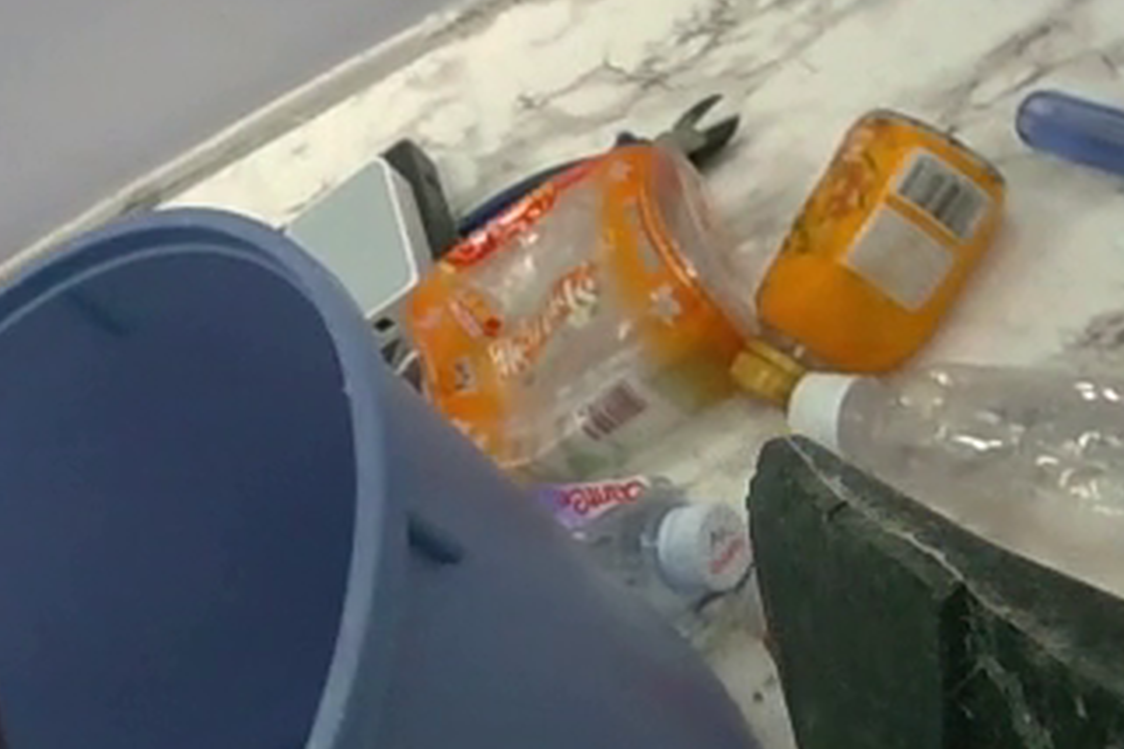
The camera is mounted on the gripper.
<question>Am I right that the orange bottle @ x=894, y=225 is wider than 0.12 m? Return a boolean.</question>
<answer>False</answer>
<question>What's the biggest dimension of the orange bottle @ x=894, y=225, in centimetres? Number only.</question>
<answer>9.7</answer>
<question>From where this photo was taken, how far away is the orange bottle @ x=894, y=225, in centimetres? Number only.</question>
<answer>49.1</answer>
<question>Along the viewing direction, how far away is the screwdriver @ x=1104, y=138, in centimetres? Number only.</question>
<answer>49.9</answer>
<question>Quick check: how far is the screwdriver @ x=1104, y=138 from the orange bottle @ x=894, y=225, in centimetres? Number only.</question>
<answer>8.7</answer>
